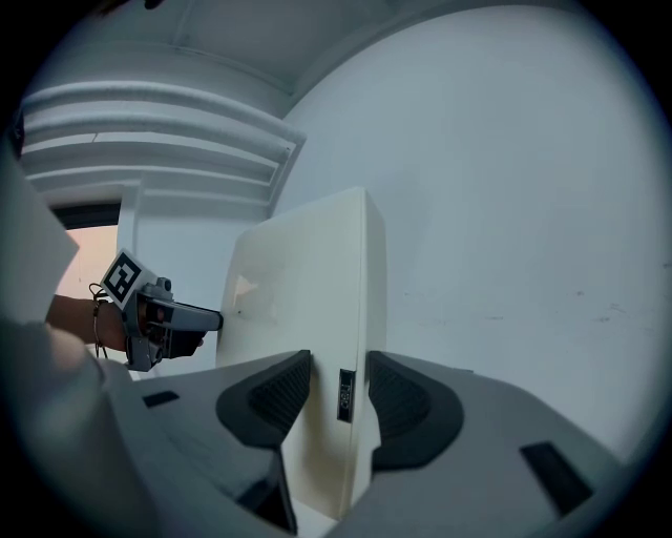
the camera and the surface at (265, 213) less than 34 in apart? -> nope
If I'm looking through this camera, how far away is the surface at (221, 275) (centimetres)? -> about 92.5 cm
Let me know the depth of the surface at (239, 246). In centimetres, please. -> about 20.5 cm
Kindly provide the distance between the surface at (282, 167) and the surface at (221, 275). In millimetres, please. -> about 888 mm
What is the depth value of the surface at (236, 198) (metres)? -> about 0.997 m
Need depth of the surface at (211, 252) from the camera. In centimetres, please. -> about 88.2 cm
